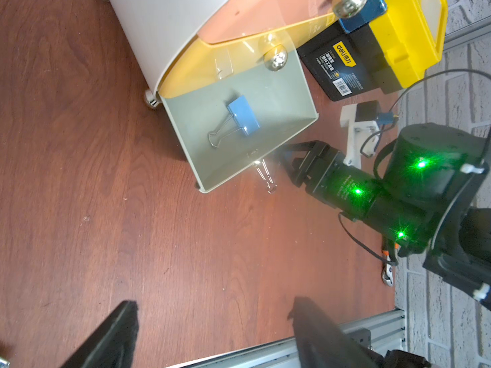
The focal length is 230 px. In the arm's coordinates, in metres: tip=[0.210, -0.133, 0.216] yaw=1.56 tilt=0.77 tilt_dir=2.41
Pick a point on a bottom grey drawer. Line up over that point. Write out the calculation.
Bottom grey drawer: pixel (277, 110)
Where the gripper would land: (124, 236)
Gap right in the image ≈ 0.206 m
Gap up in the image ≈ 0.167 m
Image right, in the arm's axes = (cos(yaw), sin(yaw)) = (cos(1.56), sin(1.56)) = (0.011, 1.000)
Image up, in the arm's axes = (-sin(yaw), cos(yaw)) = (-1.000, 0.011)
Move = gap right × image right + gap up × image up = 0.206 × (0.011, 1.000) + 0.167 × (-1.000, 0.011) = (-0.165, 0.208) m
Target = tip + move = (0.210, -0.133) + (-0.165, 0.208) = (0.045, 0.075) m
Distance to move = √((-0.165)² + 0.208²) = 0.265 m
Lined up already (within 0.02 m)? 0.265 ≥ 0.02, so no
